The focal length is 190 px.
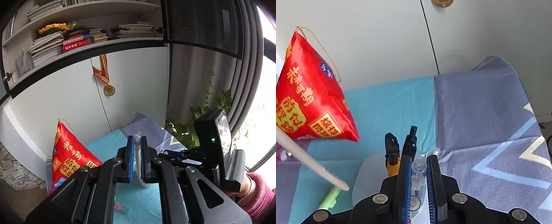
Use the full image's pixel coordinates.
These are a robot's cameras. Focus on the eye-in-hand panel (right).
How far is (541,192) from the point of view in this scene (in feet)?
0.61

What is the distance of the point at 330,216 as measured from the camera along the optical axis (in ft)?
0.22

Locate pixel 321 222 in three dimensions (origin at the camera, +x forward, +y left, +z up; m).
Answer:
(0.062, 0.037, -0.044)

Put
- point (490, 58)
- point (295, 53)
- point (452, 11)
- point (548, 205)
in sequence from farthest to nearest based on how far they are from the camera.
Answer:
point (452, 11), point (490, 58), point (295, 53), point (548, 205)

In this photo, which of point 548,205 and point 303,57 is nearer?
point 548,205

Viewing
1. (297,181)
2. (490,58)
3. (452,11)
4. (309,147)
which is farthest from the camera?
(452,11)

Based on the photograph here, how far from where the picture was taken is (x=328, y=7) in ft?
1.50

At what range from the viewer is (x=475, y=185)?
223mm

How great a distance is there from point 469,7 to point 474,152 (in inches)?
15.37

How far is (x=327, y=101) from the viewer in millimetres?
293

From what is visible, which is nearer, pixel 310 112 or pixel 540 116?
pixel 310 112

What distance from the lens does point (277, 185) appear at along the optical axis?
297 mm

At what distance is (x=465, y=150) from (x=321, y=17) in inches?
20.70

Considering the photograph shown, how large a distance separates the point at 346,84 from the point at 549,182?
67.5 cm

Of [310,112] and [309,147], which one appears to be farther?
[309,147]

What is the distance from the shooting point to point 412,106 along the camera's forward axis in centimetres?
34.4

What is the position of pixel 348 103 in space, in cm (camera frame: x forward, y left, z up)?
(40.1, 14.1, 1.8)

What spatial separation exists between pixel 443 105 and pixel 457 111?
28mm

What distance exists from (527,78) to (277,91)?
722 mm

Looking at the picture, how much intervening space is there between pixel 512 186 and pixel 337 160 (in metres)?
0.27

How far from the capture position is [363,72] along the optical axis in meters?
0.64

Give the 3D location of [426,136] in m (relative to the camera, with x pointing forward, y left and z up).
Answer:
(0.293, -0.019, -0.038)

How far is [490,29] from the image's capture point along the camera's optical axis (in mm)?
489
